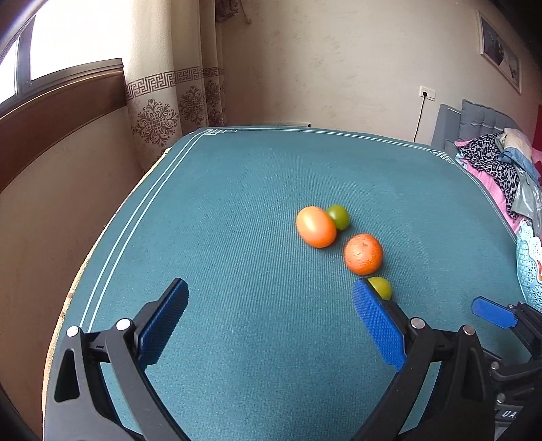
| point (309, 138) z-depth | 0.43 m. |
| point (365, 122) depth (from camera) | 1.29 m. |
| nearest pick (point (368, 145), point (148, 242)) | Point (148, 242). |
